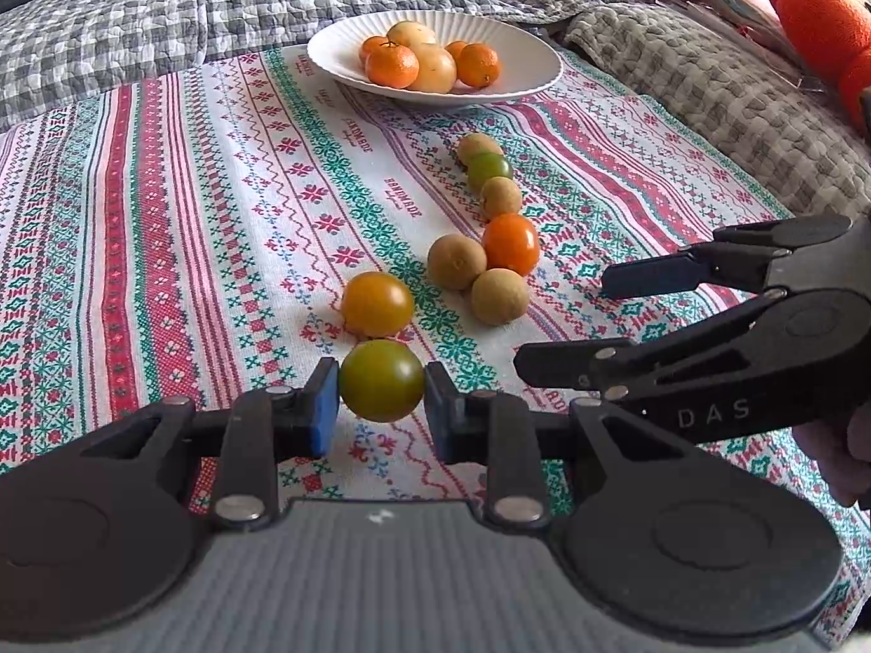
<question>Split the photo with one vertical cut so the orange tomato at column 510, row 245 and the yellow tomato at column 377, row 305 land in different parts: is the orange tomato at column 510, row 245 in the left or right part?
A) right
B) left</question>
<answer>A)</answer>
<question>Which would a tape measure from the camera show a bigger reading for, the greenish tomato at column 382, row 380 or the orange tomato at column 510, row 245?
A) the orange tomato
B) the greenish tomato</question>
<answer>A)</answer>
